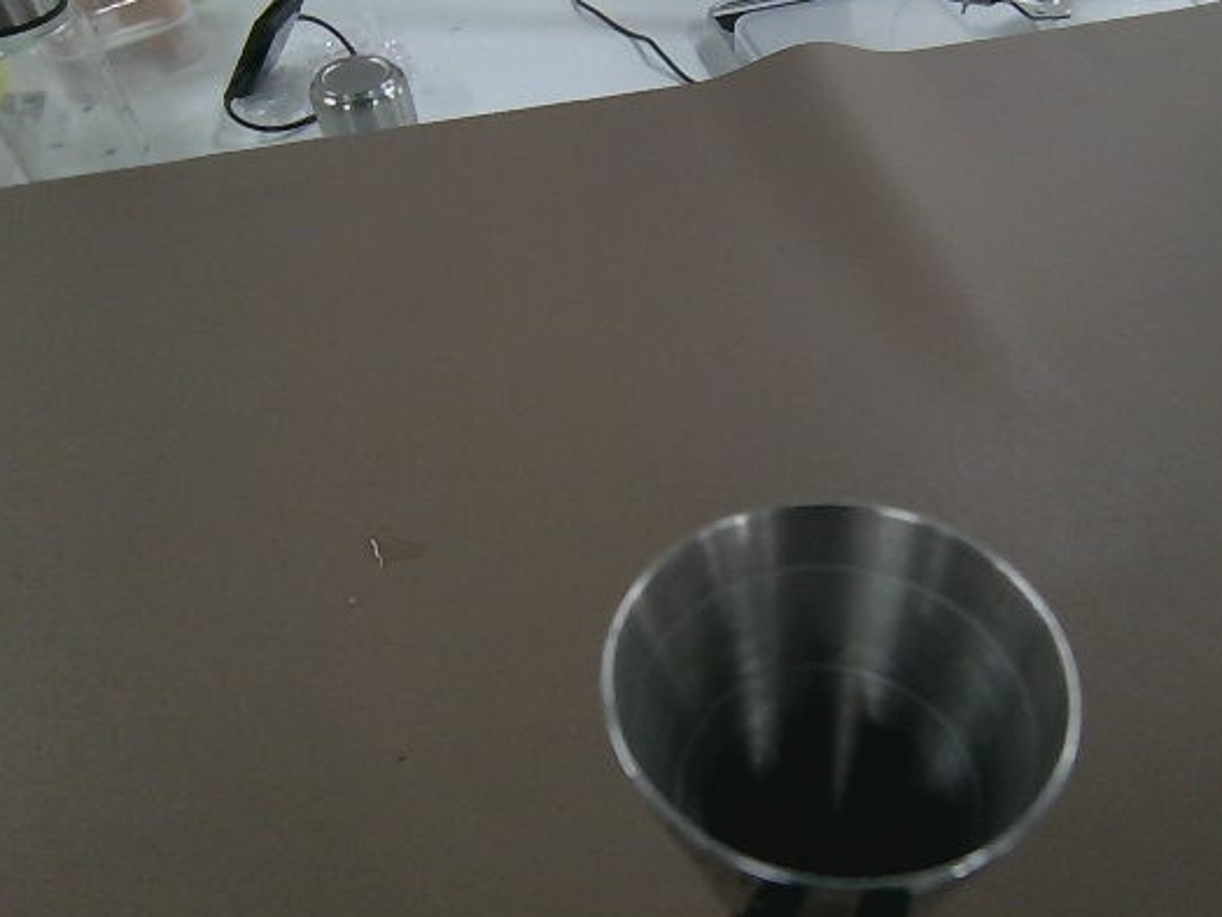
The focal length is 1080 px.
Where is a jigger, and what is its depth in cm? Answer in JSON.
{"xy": [840, 689], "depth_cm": 19.0}
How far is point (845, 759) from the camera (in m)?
0.193
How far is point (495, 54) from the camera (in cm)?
74.8
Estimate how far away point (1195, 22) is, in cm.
55.6
